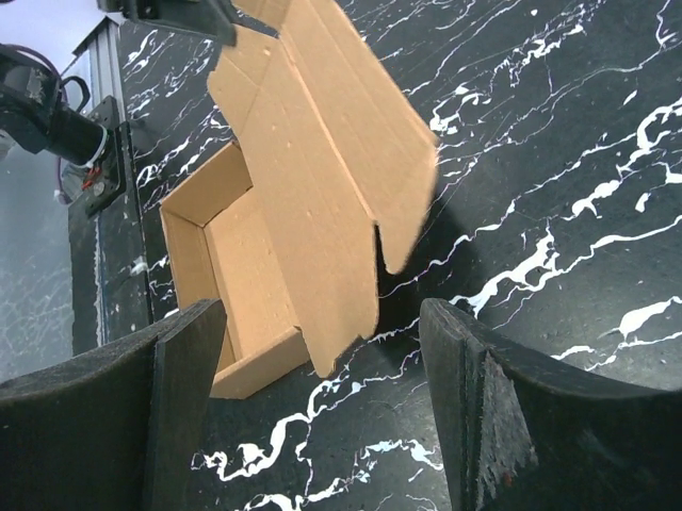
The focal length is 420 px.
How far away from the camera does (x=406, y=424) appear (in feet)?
0.832

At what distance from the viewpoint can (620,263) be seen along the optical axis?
224 mm

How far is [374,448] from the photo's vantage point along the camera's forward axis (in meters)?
0.259

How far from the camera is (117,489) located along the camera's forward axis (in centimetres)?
8.4

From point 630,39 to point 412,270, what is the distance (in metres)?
0.198

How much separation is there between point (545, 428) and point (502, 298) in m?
0.191

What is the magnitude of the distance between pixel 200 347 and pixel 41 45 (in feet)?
2.798

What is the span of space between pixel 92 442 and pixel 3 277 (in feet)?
2.311

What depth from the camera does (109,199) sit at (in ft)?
1.703

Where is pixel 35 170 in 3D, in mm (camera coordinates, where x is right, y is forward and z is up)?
(-499, 676, 145)

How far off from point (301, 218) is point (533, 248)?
14.0 cm

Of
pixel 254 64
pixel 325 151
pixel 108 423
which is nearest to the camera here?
pixel 108 423

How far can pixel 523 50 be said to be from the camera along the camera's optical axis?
0.965ft

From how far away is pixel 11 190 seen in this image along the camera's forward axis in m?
0.705

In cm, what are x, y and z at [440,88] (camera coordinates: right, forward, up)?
(7.6, 32.0, 13.1)

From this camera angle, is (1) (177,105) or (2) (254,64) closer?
(2) (254,64)

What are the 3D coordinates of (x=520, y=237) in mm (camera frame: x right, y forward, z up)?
(109, 255, 13)

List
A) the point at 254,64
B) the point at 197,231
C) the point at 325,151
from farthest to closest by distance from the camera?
1. the point at 197,231
2. the point at 254,64
3. the point at 325,151

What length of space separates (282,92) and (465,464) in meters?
0.241

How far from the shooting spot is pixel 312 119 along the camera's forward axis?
0.776ft

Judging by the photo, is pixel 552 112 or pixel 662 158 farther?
pixel 552 112

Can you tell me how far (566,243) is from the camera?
0.241 meters
